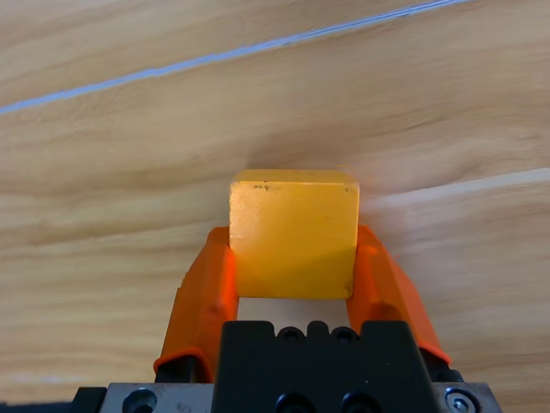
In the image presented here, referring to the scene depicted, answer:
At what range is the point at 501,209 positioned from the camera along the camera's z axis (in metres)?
0.141

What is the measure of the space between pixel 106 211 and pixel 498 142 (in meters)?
0.167

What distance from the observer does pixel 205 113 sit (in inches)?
6.06

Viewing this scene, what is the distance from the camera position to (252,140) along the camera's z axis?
0.153 m

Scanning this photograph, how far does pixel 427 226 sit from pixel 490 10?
0.079 metres

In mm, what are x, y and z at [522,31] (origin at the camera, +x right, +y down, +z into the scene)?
(86, -61, 129)

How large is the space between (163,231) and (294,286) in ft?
0.243

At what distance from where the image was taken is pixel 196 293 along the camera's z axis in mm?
101

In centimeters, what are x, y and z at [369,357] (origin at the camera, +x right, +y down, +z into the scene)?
(1.8, 2.9, 7.0)

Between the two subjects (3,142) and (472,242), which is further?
(3,142)

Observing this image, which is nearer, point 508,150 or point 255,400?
point 255,400

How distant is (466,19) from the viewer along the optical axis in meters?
0.132

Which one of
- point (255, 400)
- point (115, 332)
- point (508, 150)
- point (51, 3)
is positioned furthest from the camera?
point (115, 332)

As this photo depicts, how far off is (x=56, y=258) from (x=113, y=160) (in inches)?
2.38

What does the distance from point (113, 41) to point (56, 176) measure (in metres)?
0.067

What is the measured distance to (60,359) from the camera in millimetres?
192

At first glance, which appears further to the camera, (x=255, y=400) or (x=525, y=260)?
(x=525, y=260)

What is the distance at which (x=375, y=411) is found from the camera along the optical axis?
0.202 feet

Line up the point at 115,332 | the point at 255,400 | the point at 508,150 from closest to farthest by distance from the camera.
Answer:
the point at 255,400, the point at 508,150, the point at 115,332

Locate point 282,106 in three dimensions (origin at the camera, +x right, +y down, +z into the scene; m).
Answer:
(0.003, -0.040, 0.148)

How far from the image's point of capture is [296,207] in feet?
0.384

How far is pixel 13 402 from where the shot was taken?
0.666 feet

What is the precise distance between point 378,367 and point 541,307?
116 mm
